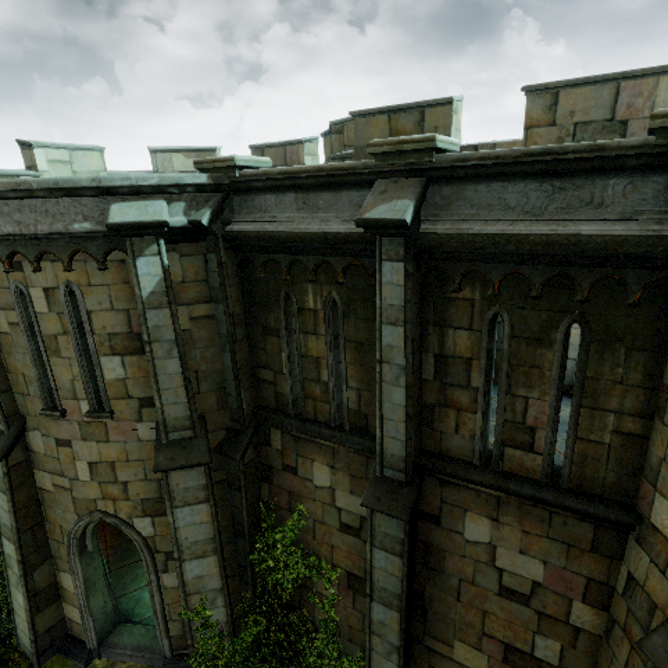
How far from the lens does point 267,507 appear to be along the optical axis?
9.66 m

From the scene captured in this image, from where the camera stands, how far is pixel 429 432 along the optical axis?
7117 millimetres

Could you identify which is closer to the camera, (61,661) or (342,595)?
(342,595)

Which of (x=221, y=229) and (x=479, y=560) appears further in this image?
(x=221, y=229)

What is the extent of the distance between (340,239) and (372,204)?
35.7 inches

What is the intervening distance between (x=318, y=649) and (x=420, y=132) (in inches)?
436

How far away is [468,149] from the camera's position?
29.5 feet

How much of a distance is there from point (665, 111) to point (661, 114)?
1.5 inches

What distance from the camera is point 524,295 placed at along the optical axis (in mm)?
5750

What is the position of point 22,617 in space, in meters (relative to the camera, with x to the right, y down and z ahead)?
(-7.00, 6.41, 10.09)

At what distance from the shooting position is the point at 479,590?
712 centimetres

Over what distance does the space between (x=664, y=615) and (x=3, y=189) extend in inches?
427

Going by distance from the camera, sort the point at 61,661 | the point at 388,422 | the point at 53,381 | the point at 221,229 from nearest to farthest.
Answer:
1. the point at 388,422
2. the point at 221,229
3. the point at 53,381
4. the point at 61,661

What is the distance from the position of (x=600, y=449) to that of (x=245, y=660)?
8789mm

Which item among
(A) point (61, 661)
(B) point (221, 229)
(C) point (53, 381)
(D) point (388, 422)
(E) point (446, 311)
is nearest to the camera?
(E) point (446, 311)

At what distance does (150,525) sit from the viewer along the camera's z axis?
929cm

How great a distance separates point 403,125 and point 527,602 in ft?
30.3

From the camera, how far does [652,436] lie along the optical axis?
17.4ft

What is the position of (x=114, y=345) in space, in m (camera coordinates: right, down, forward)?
(-4.00, 0.22, 8.32)

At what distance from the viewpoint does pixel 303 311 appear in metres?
7.90

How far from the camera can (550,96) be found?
26.2 feet

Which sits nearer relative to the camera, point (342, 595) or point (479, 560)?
point (479, 560)

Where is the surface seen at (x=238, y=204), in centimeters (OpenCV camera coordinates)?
(-165, -223, 792)
